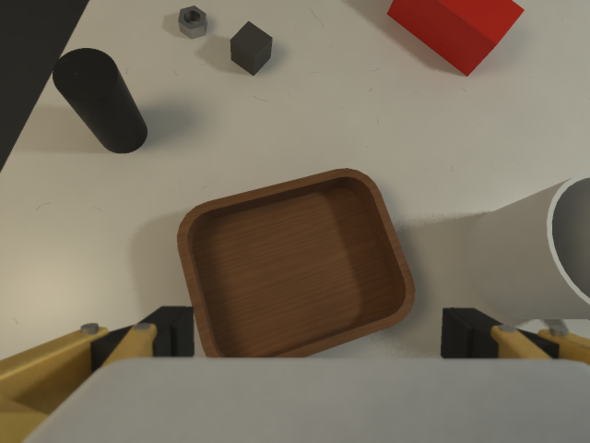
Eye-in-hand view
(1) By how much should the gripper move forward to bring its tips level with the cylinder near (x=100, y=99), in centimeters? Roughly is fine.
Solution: Depth-wise, along the approach, the cylinder near (x=100, y=99) lies in front of the fingers by 7 cm.
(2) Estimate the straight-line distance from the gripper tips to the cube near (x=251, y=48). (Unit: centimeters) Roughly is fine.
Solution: From the fingertips, the distance to the cube near (x=251, y=48) comes to 21 cm.
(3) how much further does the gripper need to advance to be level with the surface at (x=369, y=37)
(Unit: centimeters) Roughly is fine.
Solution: The approach-axis offset between the TCP and the surface at (x=369, y=37) is 19 cm.
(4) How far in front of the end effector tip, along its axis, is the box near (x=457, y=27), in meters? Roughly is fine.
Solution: Ignoring sideways offset, the box near (x=457, y=27) is ahead of the fingertips along the gripper's pointing direction by 0.17 m.
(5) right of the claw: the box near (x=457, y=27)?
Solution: yes
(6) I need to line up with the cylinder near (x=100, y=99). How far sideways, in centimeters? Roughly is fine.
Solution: Taken left-right from the claw, the cylinder near (x=100, y=99) is located 11 cm left.
